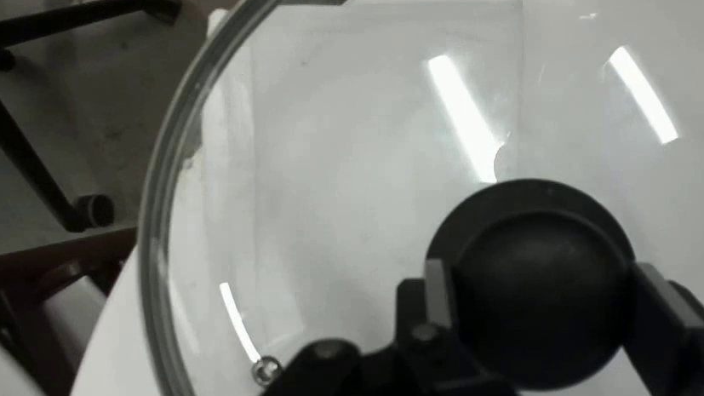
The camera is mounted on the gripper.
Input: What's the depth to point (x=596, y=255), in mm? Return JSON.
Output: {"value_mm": 151}
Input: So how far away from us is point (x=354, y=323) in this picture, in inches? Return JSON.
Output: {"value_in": 12.1}
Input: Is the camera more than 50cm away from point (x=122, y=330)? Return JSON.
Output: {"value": false}
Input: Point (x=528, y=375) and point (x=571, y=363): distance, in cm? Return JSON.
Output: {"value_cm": 1.1}
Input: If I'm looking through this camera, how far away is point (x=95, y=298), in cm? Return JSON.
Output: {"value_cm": 74.3}
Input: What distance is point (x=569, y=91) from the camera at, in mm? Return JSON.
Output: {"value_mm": 277}
